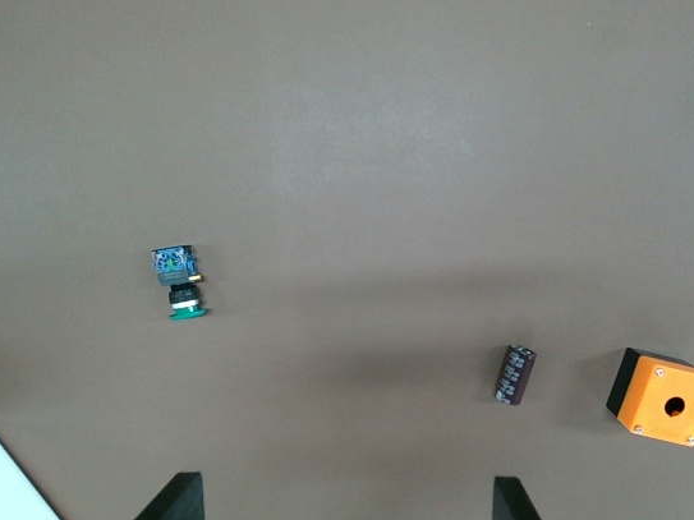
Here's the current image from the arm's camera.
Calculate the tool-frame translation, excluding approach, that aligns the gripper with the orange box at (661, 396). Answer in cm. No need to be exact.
right: 30; down: 7
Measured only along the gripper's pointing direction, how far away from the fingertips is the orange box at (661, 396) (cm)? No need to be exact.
33
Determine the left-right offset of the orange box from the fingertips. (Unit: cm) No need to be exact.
right: 30
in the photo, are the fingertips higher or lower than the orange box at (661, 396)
lower
